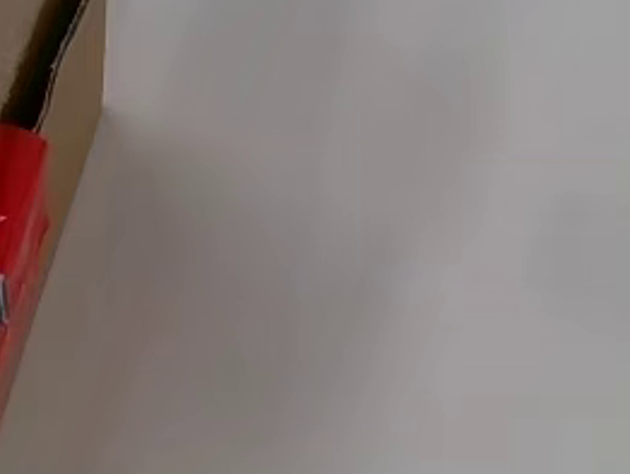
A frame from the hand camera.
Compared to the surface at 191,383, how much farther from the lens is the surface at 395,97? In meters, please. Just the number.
0.041

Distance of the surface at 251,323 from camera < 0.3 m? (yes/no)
yes

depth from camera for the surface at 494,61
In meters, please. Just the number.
0.251

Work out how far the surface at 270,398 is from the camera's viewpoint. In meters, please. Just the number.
0.201

